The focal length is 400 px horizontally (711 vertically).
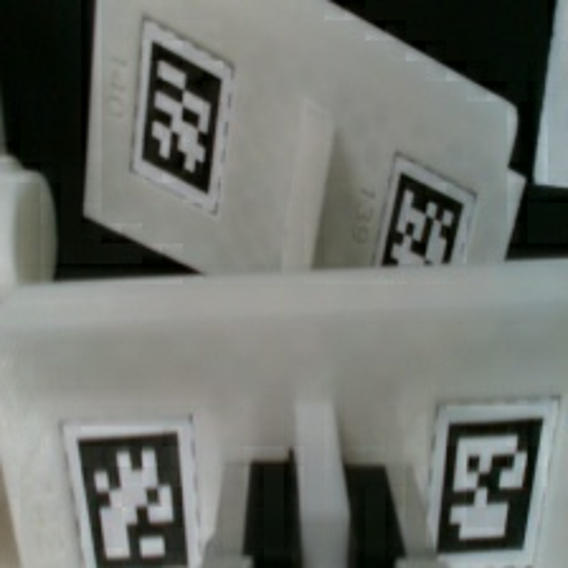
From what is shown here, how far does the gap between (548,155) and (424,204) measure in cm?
4.5

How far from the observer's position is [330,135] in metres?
0.10

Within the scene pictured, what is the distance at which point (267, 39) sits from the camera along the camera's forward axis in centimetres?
11.3

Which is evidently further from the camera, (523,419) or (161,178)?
(161,178)

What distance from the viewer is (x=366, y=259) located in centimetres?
12.4

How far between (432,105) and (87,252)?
11.4cm

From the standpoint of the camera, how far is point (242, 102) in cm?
11.6

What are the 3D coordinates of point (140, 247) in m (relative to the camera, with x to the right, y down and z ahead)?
(-0.050, -0.006, 0.135)

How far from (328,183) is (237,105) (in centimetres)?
3.0

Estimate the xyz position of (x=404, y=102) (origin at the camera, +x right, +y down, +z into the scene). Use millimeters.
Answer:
(34, -29, 116)

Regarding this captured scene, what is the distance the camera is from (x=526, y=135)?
0.13 m

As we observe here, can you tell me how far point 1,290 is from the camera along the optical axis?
0.10 metres

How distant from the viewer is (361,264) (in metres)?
0.12

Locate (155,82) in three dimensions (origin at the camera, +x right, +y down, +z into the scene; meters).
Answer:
(-0.038, -0.032, 0.115)

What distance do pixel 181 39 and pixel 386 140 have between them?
0.06 m

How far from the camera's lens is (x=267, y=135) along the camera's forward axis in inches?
4.63

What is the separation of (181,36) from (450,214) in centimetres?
8.4

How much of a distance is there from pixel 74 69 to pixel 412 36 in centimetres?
10.5

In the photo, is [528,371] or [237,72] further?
[237,72]

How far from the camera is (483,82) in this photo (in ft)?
0.41
